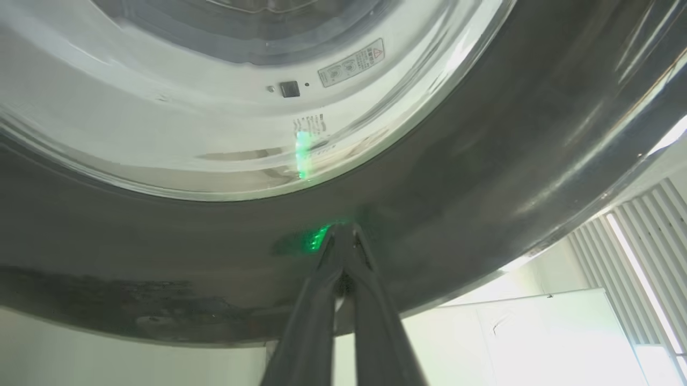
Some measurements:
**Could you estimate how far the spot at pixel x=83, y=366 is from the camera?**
Maybe 19.1 inches.

